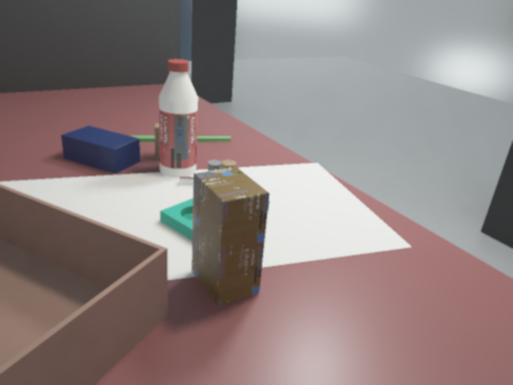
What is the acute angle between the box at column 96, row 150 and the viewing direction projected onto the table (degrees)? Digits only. 68
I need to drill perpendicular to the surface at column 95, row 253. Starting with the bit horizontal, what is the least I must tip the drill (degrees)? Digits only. 0
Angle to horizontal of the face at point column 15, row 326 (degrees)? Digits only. 0
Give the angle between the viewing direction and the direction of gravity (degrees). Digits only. 64
